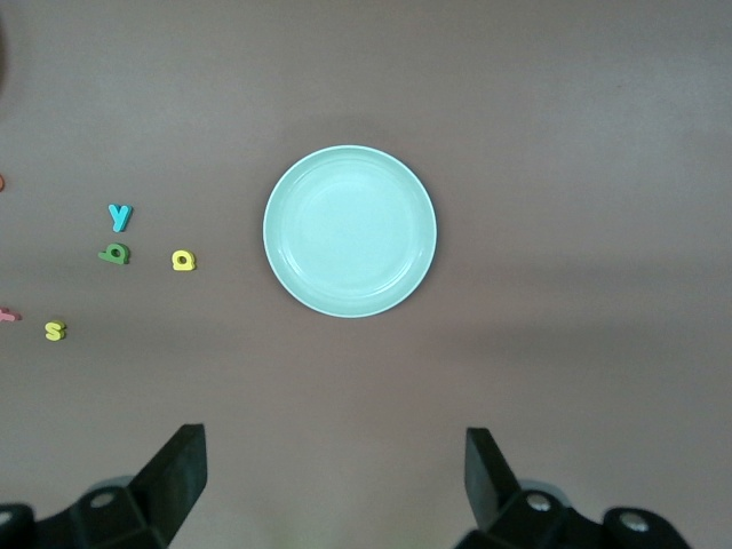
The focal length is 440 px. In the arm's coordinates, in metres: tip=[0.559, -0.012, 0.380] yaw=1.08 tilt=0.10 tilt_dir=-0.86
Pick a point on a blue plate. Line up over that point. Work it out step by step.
Blue plate: at (349, 216)
Where the gripper would land: (367, 261)
Offset right in the picture ≈ -0.021 m
Offset up in the picture ≈ 0.054 m
Picture right, in the arm's axes = (cos(yaw), sin(yaw)) = (cos(1.08), sin(1.08)) = (0.471, 0.882)
Picture up, in the arm's axes = (-sin(yaw), cos(yaw)) = (-0.882, 0.471)
Move = offset right × picture right + offset up × picture up = -0.021 × (0.471, 0.882) + 0.054 × (-0.882, 0.471) = (-0.058, 0.007) m
Target = tip + move = (0.559, -0.012) + (-0.058, 0.007) = (0.501, -0.005) m
Distance to move = √((-0.058)² + 0.007²) = 0.058 m
Already lined up (within 0.02 m)? 0.058 ≥ 0.02, so no
